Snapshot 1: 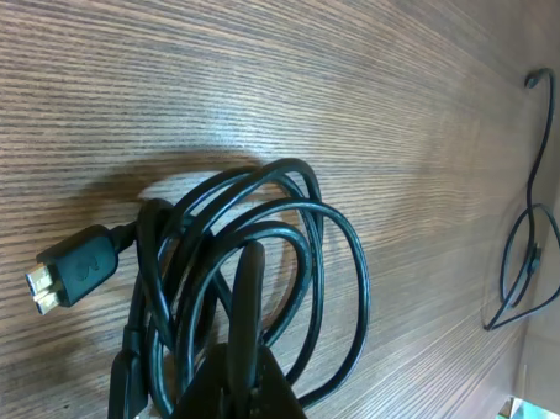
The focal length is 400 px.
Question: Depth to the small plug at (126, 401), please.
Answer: 13 cm.

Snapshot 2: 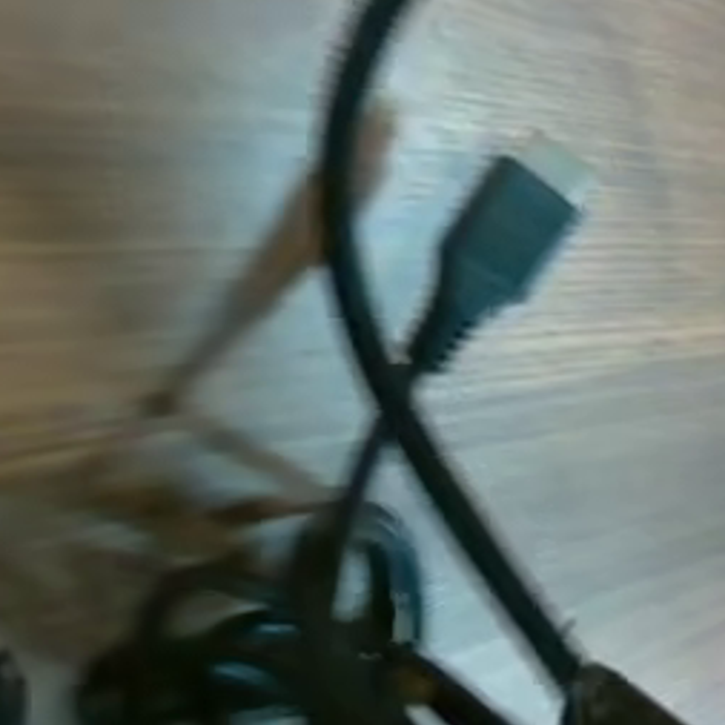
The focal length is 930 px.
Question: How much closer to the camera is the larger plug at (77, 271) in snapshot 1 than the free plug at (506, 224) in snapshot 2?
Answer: 7 cm.

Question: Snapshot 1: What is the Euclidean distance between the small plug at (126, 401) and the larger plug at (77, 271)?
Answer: 5 cm.

